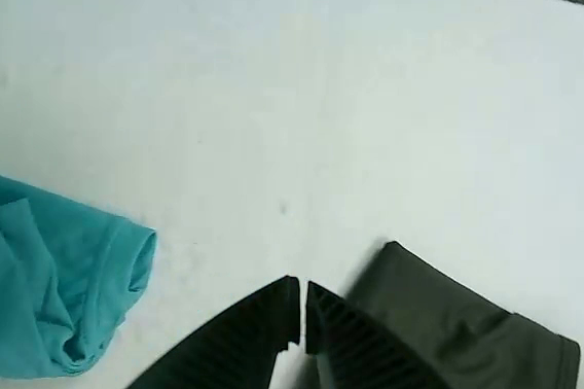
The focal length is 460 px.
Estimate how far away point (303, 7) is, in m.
0.364
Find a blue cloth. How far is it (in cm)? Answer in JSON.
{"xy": [67, 263], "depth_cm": 28.6}
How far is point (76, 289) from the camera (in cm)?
28.4
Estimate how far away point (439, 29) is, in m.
0.383
